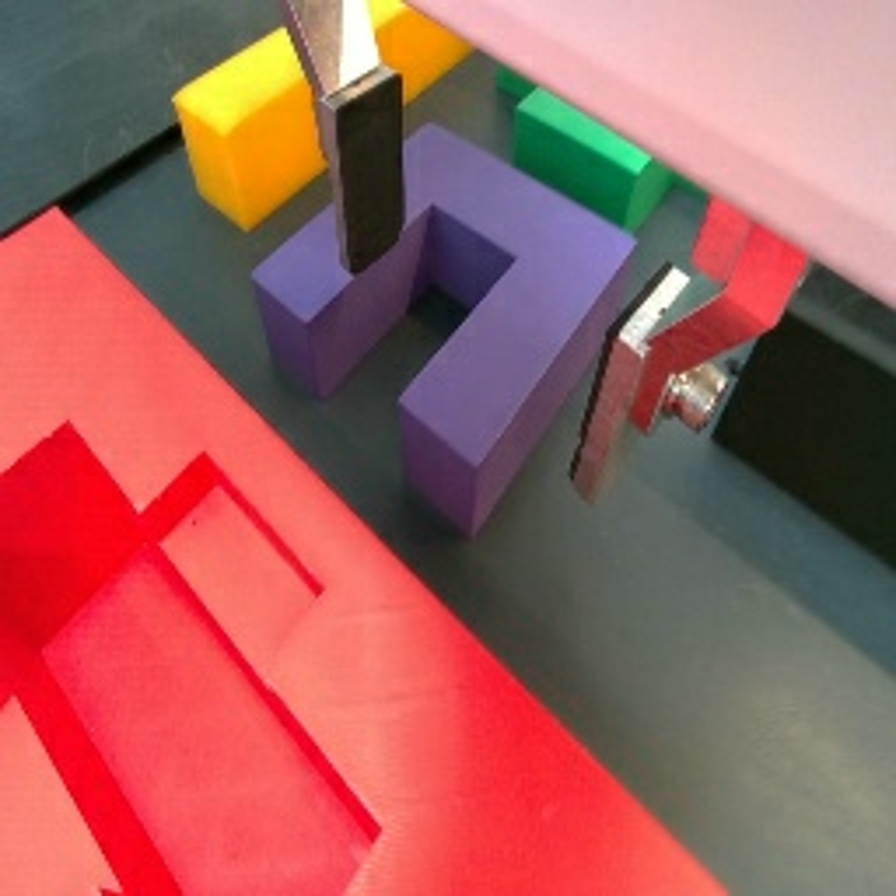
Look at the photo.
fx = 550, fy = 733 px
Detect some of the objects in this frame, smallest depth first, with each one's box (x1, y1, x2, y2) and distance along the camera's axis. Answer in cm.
1. red puzzle board: [0, 214, 721, 896], 14.7 cm
2. black block: [714, 270, 896, 564], 16.4 cm
3. purple block: [252, 126, 634, 536], 19.1 cm
4. green block: [514, 88, 676, 231], 22.7 cm
5. yellow block: [175, 0, 469, 231], 22.8 cm
6. green block: [497, 66, 536, 102], 30.2 cm

